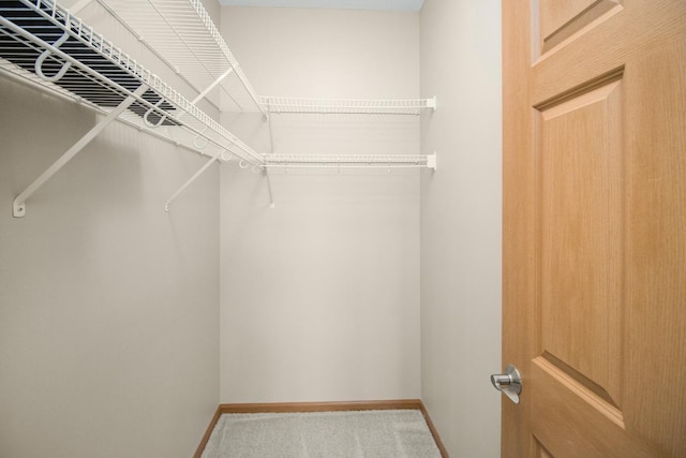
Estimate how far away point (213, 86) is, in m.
1.509
